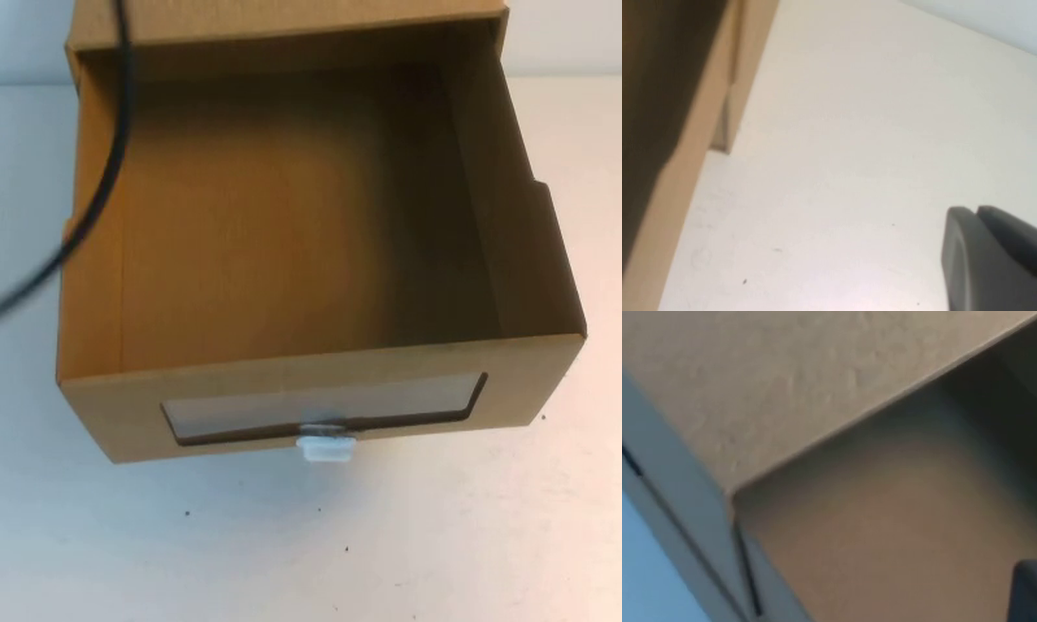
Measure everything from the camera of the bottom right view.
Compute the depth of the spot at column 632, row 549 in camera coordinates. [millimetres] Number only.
594
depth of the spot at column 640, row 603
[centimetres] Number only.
56.0
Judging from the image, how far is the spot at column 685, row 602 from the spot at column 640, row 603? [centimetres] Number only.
3.9
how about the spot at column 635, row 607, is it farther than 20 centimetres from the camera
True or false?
true
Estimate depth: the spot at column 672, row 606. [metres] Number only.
0.558
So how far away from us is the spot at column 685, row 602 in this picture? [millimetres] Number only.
560
